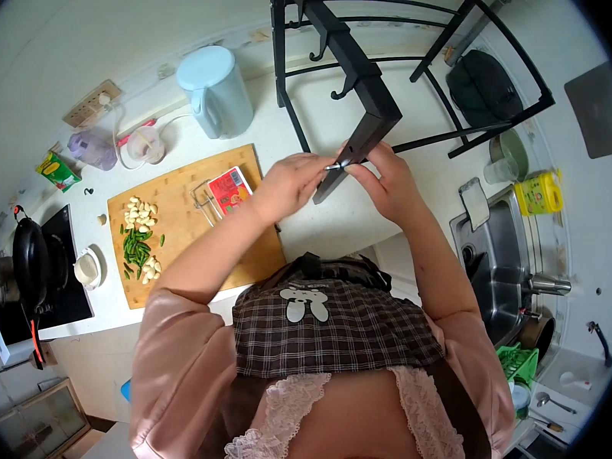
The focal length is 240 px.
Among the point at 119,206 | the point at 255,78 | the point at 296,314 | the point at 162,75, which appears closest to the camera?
the point at 296,314

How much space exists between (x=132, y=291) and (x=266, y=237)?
0.436m

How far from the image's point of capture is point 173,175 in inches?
22.29

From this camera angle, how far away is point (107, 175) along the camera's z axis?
0.551 metres

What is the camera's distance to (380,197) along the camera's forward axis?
28.4cm

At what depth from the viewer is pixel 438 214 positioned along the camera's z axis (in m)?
0.647

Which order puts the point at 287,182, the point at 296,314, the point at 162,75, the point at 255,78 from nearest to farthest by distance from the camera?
1. the point at 296,314
2. the point at 287,182
3. the point at 162,75
4. the point at 255,78

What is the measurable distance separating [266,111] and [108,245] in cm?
62.9

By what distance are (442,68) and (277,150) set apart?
820mm

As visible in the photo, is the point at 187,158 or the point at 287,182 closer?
the point at 287,182

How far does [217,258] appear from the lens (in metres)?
0.320

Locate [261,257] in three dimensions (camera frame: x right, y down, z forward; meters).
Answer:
(-0.107, 0.069, 0.560)

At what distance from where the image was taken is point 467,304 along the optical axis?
275 mm

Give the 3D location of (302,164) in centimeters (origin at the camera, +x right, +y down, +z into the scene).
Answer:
(-0.4, -8.6, 30.3)

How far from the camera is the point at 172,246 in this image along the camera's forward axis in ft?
1.786

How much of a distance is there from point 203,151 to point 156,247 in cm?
30.0

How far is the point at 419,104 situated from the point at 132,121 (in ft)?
3.134

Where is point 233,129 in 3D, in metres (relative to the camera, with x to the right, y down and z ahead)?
(-0.187, -0.263, 0.558)

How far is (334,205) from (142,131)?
1.852ft

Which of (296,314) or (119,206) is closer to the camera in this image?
(296,314)

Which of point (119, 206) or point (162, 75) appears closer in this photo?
point (162, 75)

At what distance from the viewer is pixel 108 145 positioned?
0.523 metres

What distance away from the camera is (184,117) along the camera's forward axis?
1.882 feet
